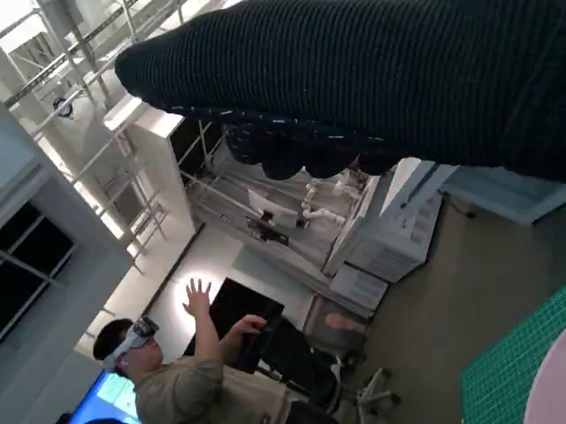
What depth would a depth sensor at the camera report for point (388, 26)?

66 millimeters

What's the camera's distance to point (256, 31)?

75 millimeters

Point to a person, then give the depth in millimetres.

(186, 379), 1085 millimeters

